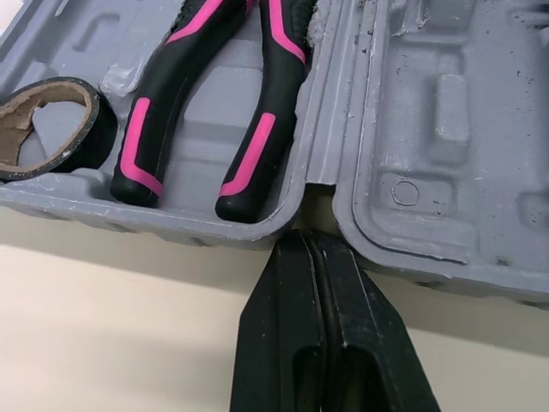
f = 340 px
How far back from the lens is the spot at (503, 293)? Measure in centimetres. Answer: 7.7 centimetres
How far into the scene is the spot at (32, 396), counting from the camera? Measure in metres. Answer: 0.094 metres
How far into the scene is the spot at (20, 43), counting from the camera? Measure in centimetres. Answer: 12.7 centimetres
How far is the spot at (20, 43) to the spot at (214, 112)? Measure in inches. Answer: 3.2 inches
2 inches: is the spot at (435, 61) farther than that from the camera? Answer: yep
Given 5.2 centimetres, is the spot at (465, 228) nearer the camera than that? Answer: nope
